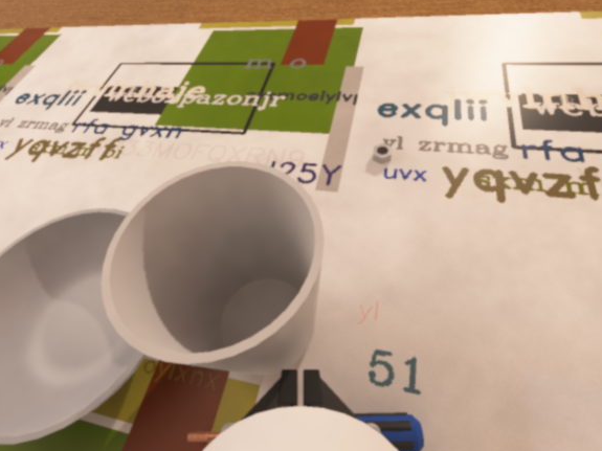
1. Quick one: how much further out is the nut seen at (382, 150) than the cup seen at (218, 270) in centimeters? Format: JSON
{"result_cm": 6.7}
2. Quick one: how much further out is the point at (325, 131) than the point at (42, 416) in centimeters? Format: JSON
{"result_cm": 10.8}
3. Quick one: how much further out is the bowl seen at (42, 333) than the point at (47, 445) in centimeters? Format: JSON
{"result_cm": 3.1}
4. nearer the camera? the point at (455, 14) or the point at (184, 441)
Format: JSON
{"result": "point at (184, 441)"}
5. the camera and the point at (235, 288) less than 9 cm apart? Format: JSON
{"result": false}
